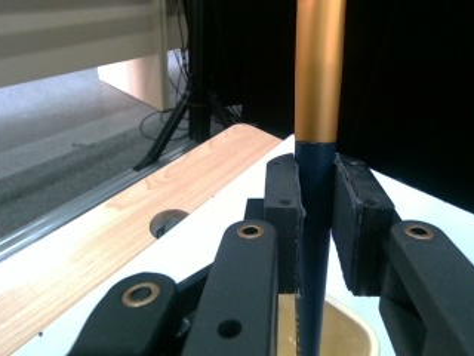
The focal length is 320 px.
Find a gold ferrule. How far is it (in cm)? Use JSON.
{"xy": [322, 123], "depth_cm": 9.6}
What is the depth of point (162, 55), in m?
1.564
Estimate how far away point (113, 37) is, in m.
1.345
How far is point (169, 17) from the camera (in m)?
1.486
